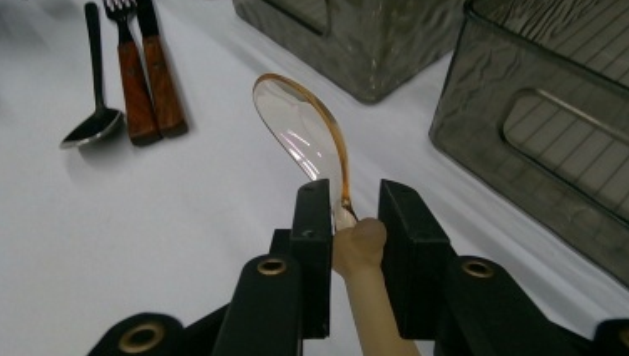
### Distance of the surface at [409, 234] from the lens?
2.9 inches.

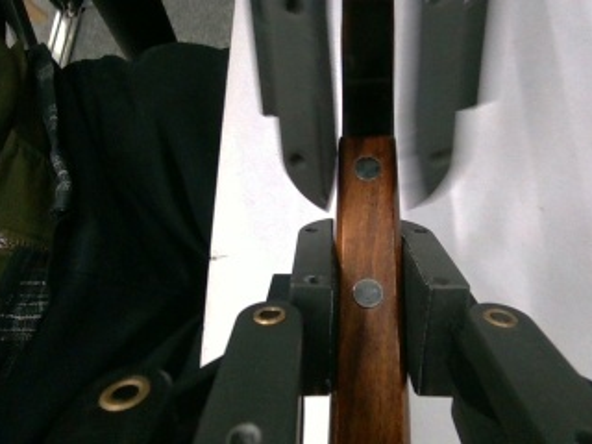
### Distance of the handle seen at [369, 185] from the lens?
3.3 inches.

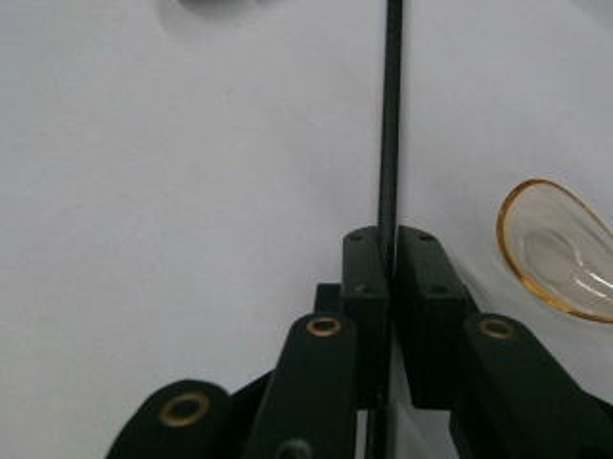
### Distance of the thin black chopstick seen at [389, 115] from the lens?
5.1 inches.

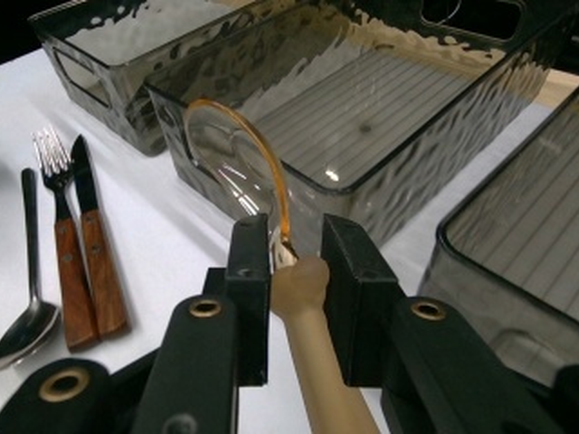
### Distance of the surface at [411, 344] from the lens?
2.5 inches.

